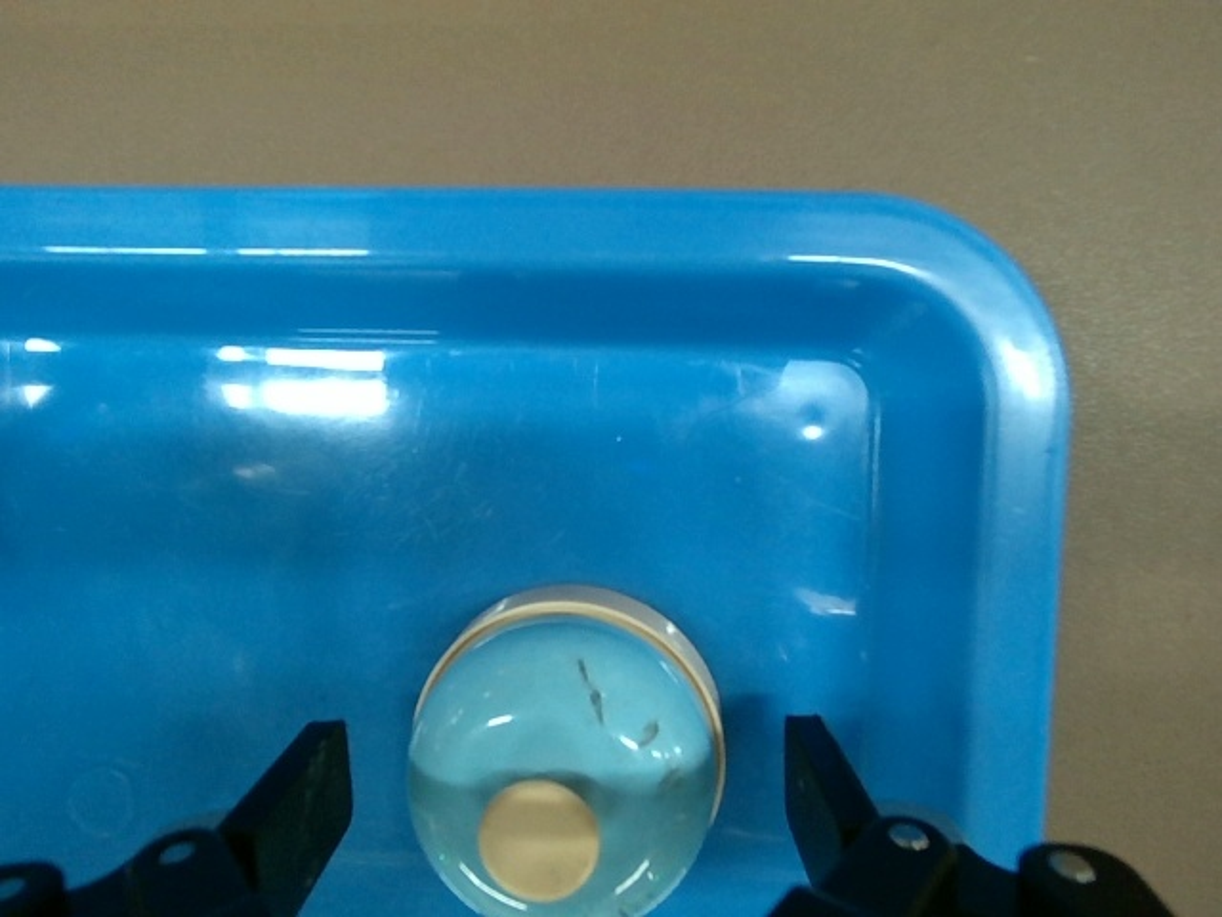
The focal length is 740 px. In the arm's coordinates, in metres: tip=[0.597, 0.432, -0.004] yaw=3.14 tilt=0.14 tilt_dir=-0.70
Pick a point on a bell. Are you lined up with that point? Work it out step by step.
Bell: pixel (568, 757)
Spot straight below the gripper: (566, 730)
Gap right in the picture ~ 0.007 m
Gap up in the picture ~ 0.010 m (as if seen from straight overhead; perspective puts the point's pixel below the landing spot)
Picture right, in the arm's axes = (cos(yaw), sin(yaw)) = (cos(3.14), sin(3.14)) = (-1.000, 0.002)
Picture up, in the arm's axes = (-sin(yaw), cos(yaw)) = (-0.002, -1.000)
Move = gap right * picture right + gap up * picture up = 0.007 * (-1.000, 0.002) + 0.010 * (-0.002, -1.000) = (-0.007, -0.010) m
New position = tip + move = (0.597, 0.432) + (-0.007, -0.010) = (0.590, 0.422) m
Distance to move = sqrt((-0.007)**2 + (-0.010)**2) = 0.012 m
Lined up (within 0.02 m)? 0.012 < 0.02, so yes
